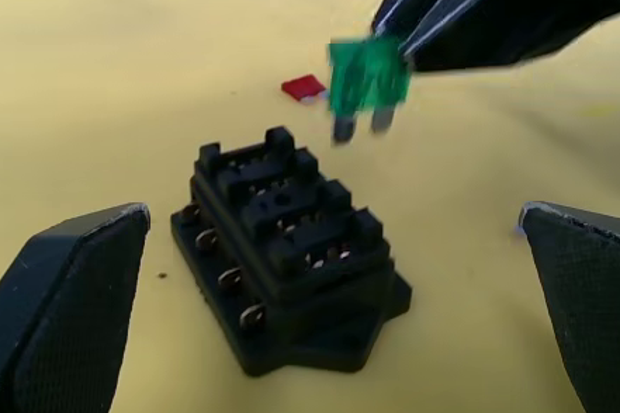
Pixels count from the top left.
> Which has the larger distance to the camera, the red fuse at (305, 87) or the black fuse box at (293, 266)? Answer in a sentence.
Of the red fuse at (305, 87) and the black fuse box at (293, 266), the more distant from the viewpoint is the red fuse.
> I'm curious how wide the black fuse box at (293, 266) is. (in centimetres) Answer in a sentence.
From the image, the width of the black fuse box at (293, 266) is estimated at 5.1 centimetres.
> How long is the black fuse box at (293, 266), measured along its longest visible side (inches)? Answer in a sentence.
Physically, the black fuse box at (293, 266) is about 2.9 inches in length.
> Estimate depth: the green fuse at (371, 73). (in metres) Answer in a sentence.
The camera is separated from the green fuse at (371, 73) by 0.094 metres.
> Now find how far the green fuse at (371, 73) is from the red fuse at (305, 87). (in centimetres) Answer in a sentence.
As the crow flies, the red fuse at (305, 87) to the green fuse at (371, 73) is 17.2 centimetres.
